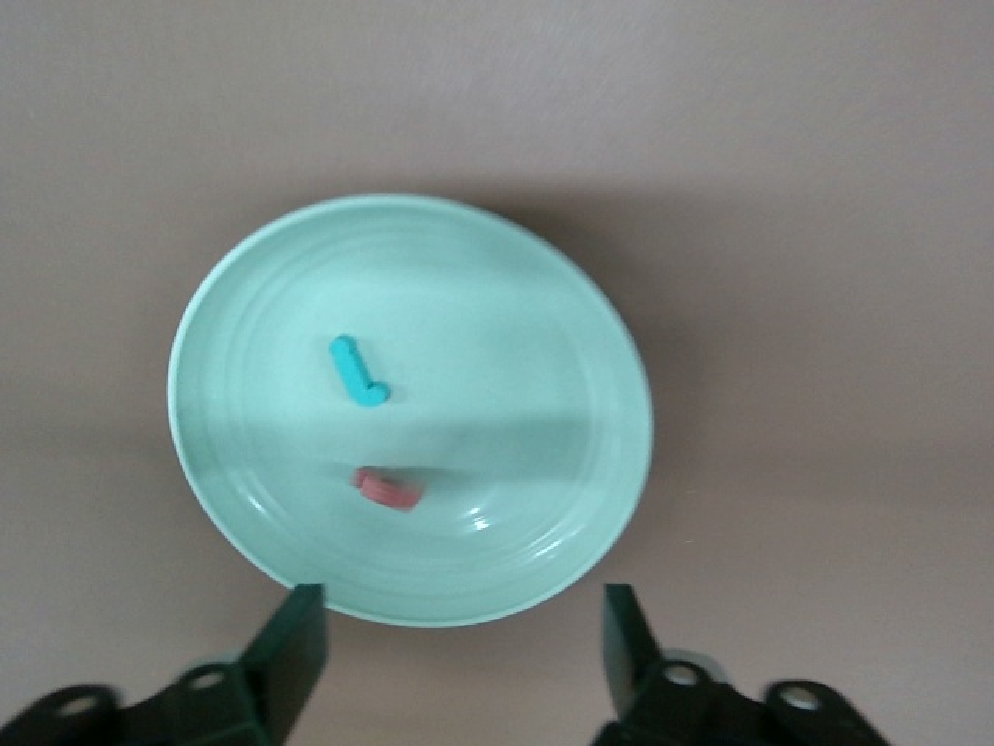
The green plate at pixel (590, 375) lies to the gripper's right.
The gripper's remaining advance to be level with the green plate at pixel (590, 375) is 8.5 cm.
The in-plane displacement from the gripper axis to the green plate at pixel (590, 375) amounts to 4.6 cm right and 5.7 cm up.
